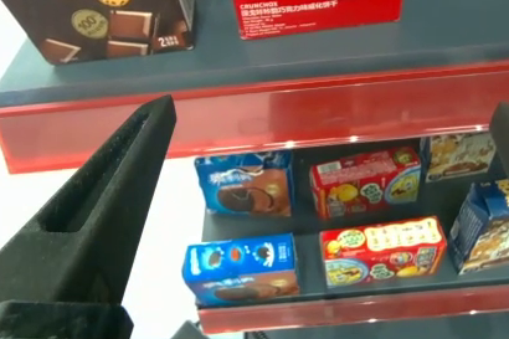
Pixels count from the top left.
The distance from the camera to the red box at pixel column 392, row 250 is 50.9 cm.
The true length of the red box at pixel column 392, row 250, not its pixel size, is 15.4 cm.
